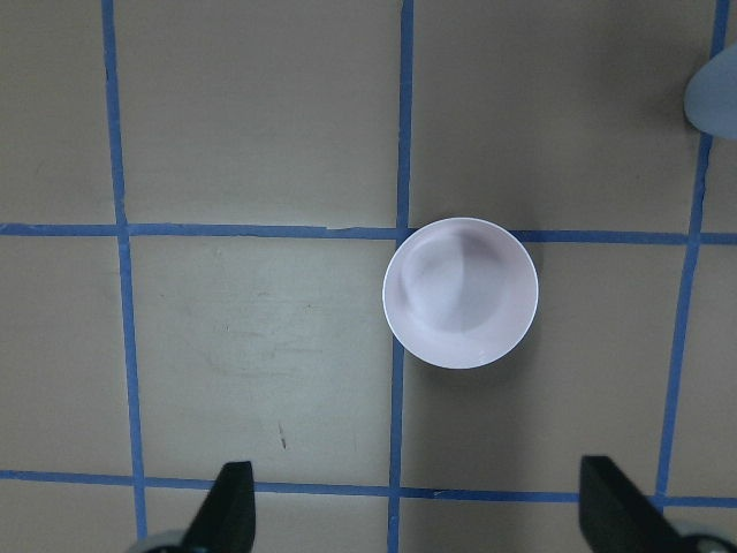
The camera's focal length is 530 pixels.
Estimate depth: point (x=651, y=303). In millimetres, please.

449 mm

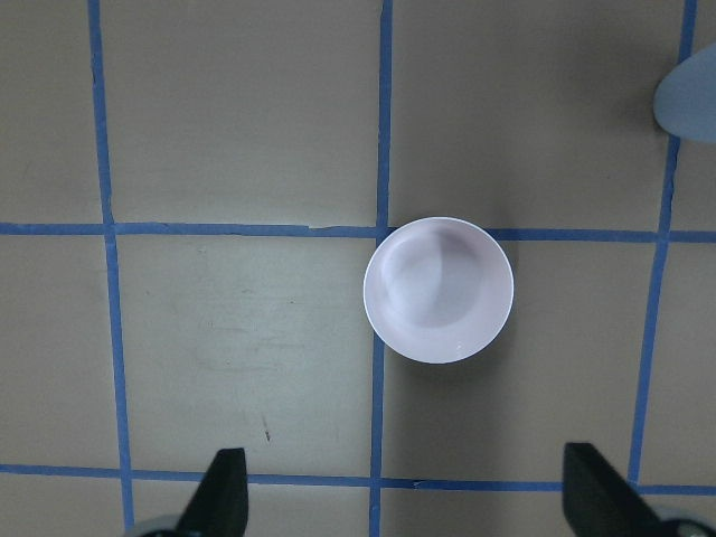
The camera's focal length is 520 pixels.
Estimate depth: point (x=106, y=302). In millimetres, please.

468 mm

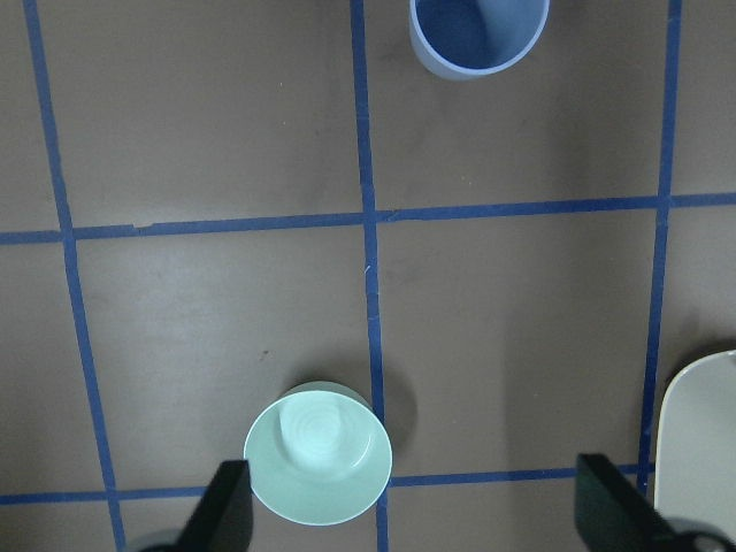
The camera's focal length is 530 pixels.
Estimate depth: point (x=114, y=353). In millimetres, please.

452 mm

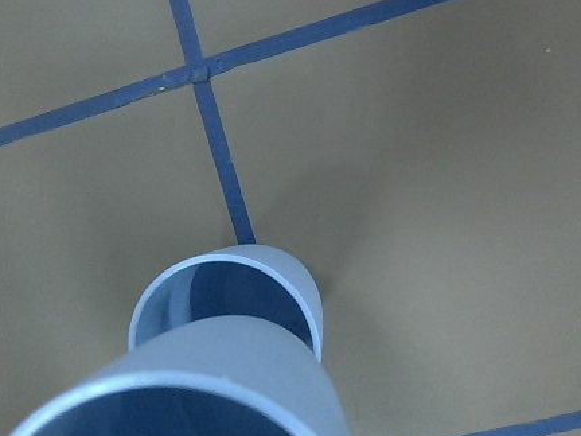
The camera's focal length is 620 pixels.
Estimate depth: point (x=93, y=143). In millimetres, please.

354 mm

